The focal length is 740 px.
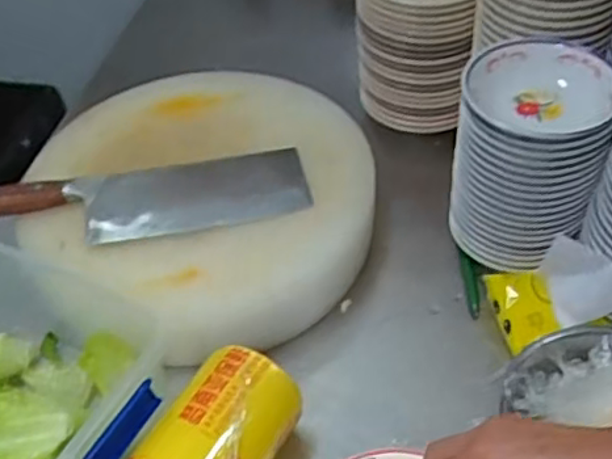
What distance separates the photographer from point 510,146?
63.9 cm

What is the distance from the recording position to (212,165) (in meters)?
0.855

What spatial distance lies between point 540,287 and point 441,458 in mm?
283

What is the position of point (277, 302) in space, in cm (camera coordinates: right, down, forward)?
(-2.8, 7.3, 73.4)

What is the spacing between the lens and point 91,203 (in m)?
0.792

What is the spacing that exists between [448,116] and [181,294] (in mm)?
432

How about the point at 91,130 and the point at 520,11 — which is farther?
the point at 91,130

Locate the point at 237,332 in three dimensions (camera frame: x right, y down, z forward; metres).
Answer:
(-0.068, 0.102, 0.732)

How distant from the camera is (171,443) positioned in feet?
1.895

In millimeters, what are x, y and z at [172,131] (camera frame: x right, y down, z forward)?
(-164, -120, 915)

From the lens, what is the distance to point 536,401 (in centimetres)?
62.0

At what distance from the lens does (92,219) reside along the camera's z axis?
77.4 cm

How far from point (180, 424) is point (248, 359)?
7.8cm

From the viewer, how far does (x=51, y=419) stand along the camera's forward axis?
0.632 m

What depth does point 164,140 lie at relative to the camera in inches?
34.94

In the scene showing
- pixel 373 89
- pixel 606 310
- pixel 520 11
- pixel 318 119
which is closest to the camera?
pixel 606 310

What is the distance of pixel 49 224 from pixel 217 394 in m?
0.295

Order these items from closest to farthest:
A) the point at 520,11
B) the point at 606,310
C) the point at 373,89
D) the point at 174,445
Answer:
the point at 174,445, the point at 606,310, the point at 520,11, the point at 373,89

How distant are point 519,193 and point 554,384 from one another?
0.177 m

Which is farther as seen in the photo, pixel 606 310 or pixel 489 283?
pixel 489 283

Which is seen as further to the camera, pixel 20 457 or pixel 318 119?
pixel 318 119

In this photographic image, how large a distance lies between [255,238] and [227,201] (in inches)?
2.46

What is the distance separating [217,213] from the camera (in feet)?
2.574
